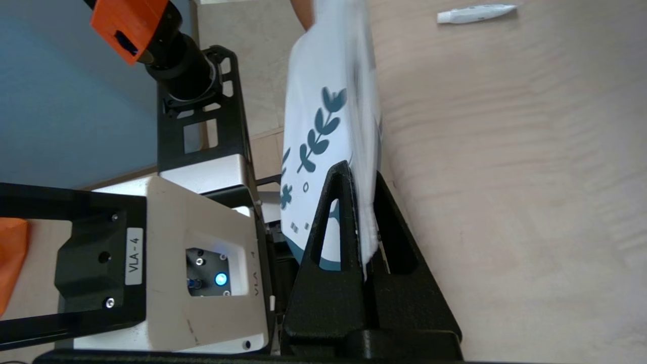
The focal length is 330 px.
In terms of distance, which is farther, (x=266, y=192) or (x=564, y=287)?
(x=266, y=192)

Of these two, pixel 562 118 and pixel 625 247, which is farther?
pixel 562 118

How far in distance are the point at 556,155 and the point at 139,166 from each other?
121.7cm

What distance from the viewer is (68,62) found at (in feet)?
2.359

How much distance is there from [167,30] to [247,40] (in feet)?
3.663

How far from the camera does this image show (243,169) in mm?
505

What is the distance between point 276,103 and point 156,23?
2.958 ft

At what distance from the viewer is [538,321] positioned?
0.755ft

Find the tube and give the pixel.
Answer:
(475,14)

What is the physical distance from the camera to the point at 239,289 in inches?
16.69

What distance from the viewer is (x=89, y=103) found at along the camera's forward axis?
0.838m

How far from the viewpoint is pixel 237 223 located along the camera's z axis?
43.1 centimetres

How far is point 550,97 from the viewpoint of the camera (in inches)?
11.01

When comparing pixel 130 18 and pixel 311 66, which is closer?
pixel 311 66

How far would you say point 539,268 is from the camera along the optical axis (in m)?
0.241

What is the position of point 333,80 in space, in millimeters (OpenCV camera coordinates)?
(3, -47, 153)

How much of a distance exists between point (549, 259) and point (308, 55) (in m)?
0.227

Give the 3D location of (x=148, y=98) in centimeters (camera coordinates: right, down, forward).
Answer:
(-52.1, -23.9, 94.7)
